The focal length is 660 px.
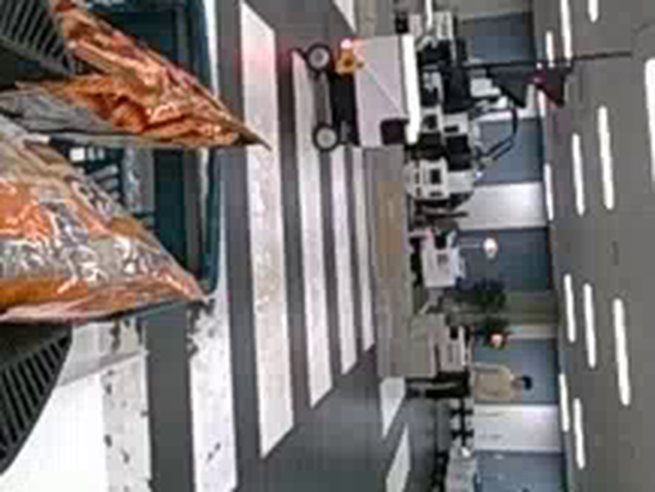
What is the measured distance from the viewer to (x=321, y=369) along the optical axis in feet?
14.501

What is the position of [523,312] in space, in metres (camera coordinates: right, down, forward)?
(4.321, 1.451, 14.901)

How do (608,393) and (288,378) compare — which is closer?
(288,378)

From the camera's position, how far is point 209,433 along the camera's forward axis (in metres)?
2.614

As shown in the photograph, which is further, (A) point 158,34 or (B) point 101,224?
(A) point 158,34

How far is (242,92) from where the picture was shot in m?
3.167

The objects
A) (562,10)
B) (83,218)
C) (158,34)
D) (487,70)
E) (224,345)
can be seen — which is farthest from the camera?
(562,10)

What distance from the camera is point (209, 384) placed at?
263.0 centimetres

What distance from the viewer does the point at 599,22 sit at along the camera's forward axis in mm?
7953

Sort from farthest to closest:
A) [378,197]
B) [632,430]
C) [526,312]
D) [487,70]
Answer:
[526,312]
[632,430]
[378,197]
[487,70]

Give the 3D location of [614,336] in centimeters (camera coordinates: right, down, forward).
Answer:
(364.9, 114.5, 864.8)

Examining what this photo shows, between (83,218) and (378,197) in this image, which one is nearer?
(83,218)

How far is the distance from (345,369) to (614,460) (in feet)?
18.532

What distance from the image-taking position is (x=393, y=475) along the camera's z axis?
23.806ft

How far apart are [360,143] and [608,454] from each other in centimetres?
718.7

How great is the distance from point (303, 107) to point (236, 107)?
50.32 inches

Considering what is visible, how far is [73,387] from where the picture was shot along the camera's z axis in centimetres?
53.3

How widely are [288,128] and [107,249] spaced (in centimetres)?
375.1

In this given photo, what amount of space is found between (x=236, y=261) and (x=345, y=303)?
2.354m

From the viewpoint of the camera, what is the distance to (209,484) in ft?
8.514

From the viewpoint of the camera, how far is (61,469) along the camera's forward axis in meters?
0.510

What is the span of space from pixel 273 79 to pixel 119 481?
93.90 inches

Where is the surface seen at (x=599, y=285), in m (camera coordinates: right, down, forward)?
(3.819, 0.539, 9.502)
